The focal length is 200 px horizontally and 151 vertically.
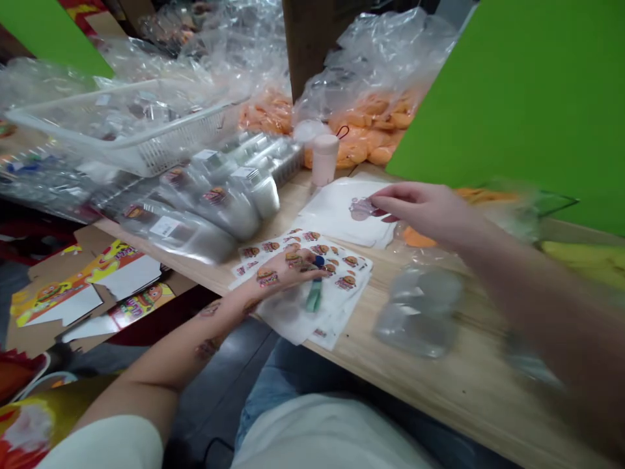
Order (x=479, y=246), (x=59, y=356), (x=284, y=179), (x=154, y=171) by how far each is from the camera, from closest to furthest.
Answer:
(x=479, y=246) < (x=154, y=171) < (x=284, y=179) < (x=59, y=356)

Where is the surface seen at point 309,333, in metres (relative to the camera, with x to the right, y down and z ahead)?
(-0.008, 0.228, 0.361)

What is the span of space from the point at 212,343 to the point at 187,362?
34 mm

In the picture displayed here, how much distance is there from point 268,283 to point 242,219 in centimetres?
19.2

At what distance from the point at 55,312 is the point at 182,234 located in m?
0.54

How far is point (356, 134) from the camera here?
0.57 meters

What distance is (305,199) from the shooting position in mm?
553

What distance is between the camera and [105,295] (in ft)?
1.49

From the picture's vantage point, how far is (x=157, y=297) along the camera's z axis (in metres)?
0.48

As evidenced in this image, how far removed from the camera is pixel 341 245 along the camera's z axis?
470 mm

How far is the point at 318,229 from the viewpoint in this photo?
1.598ft

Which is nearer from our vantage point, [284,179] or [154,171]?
[154,171]

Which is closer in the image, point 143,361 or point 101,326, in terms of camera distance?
point 143,361

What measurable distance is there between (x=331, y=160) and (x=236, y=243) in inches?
13.66

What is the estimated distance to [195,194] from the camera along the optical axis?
1.187 ft

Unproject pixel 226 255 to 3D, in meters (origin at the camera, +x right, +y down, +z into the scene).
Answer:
(-0.191, 0.062, 0.428)

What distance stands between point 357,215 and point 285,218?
0.27 m

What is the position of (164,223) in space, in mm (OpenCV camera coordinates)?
(-230, -22, 285)

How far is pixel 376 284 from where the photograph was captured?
423 millimetres

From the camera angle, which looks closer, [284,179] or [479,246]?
[479,246]

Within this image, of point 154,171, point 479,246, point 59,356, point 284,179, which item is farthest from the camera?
point 59,356

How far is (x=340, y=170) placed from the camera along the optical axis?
1.971ft

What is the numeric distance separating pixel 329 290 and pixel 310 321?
82 millimetres
